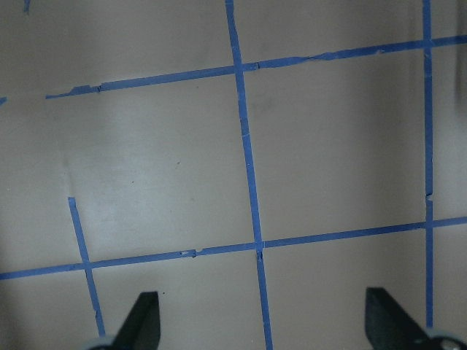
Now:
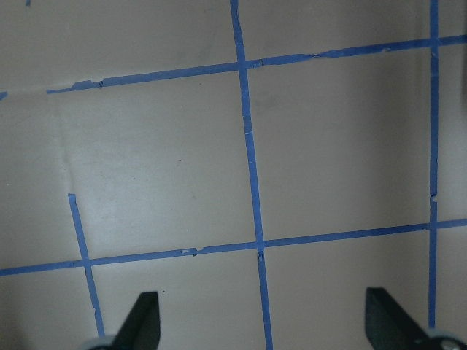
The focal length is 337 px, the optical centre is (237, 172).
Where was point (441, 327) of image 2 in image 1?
[440, 326]
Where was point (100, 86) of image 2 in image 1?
[98, 91]
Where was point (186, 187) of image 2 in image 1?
[184, 190]
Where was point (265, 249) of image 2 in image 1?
[264, 249]
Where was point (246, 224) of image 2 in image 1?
[244, 226]
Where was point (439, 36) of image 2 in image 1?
[432, 37]
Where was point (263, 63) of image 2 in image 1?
[259, 66]
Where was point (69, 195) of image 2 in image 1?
[69, 198]
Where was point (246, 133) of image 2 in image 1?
[244, 136]
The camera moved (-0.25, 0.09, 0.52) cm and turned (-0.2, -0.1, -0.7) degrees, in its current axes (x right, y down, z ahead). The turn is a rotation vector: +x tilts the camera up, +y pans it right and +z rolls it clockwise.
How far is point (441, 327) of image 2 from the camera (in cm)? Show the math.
Match in image 1: (440, 326)
Lens distortion: small
With the camera's turn undone = (440, 326) rotated by (0.2, 0.1, 0.7) degrees = (439, 327)
Disparity in x = 439 − 441 = -2 px, too small to triangulate
Depth by eye ≈ 49.5 cm
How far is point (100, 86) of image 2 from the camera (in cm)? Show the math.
Match in image 1: (98, 91)
Lens distortion: small
With the camera's turn undone = (98, 91) rotated by (0.2, 0.1, 0.7) degrees = (100, 88)
Disparity in y = 88 − 86 = 2 px, too small to triangulate
Depth by eye ≈ 42.4 cm
